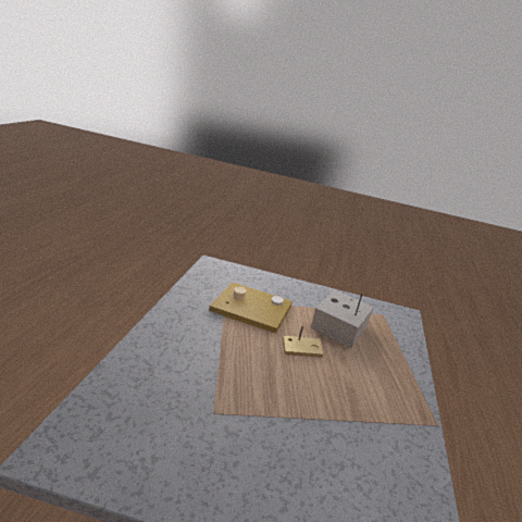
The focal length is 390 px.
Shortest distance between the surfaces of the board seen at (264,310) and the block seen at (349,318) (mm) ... 66
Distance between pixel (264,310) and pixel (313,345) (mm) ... 147
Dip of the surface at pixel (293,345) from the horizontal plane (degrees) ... 2
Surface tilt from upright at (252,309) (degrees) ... 90
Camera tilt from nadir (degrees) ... 62
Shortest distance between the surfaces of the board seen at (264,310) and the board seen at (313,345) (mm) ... 23
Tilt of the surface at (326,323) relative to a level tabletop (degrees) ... 90
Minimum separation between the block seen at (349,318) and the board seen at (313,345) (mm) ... 33
